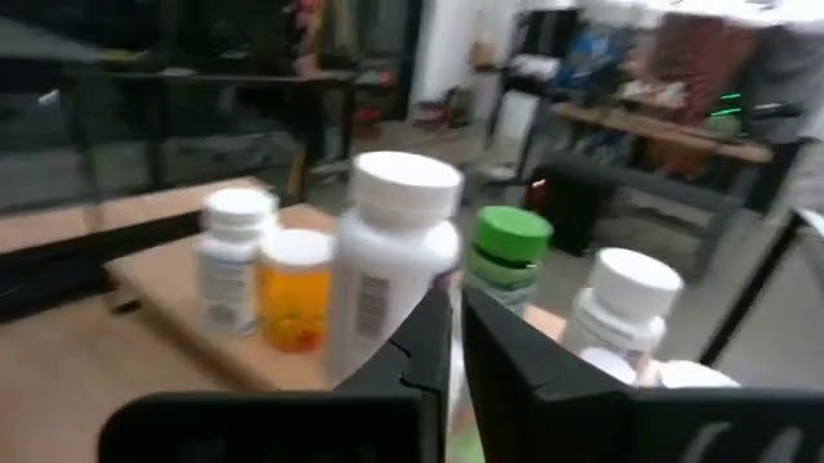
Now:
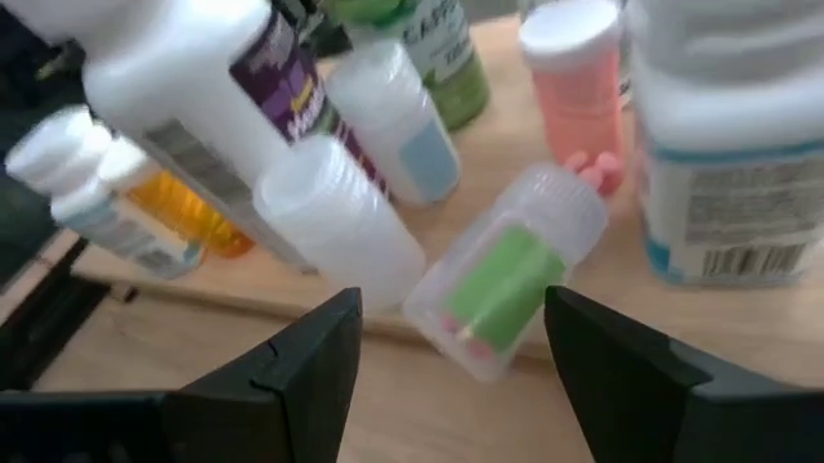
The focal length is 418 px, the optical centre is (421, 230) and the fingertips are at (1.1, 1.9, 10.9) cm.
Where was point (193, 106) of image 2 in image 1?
[403, 282]
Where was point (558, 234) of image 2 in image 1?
out of view
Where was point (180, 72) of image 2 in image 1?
[413, 265]
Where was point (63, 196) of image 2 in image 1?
[220, 240]
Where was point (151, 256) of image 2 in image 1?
[223, 310]
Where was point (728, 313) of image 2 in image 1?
out of view
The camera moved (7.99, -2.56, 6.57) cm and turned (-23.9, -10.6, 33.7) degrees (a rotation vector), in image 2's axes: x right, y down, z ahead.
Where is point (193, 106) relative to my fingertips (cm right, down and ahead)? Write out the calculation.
In image 1: (403, 282)
Lens distortion: small
Without the rotation = (403, 282) rotated by (23.9, 10.6, -33.7) degrees = (459, 91)
Shift in x = 459 - 193 = 266 px
Pixels from centre = 459 - 421 = 38 px
Depth = (focal length * move right - pixels from centre * move ahead) / shift = (418 * 7.99 - 38 * 6.57) / 266 = (3339.82 - 249.66) / 266 = 3090.16 / 266 = 11.6 cm
Right of the camera = (x - centre x) * depth / focal length = (193 - 421) * 11.6 / 418 = -6.3 cm
Down from the camera = (y - centre y) * depth / focal length = (106 - 230) * 11.6 / 418 = -3.4 cm
Offset = (right, down, depth) - fingertips = (-6.3, -3.4, 11.6) - (1.1, 1.9, 10.9) = (-7.4, -5.3, 0.7) cm
Between the fingers? no
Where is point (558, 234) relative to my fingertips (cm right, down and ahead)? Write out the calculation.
In image 1: out of view, so can't triangulate
Estimated depth ~ 11.4 cm
Right of the camera = (x - centre x) * depth / focal length = (558 - 421) * 11.4 / 418 = 3.7 cm
Down from the camera = (y - centre y) * depth / focal length = (234 - 230) * 11.4 / 418 = 0.1 cm
Offset = (right, down, depth) - fingertips = (3.7, 0.1, 11.4) - (1.1, 1.9, 10.9) = (2.6, -1.8, 0.5) cm
Between the fingers? maybe
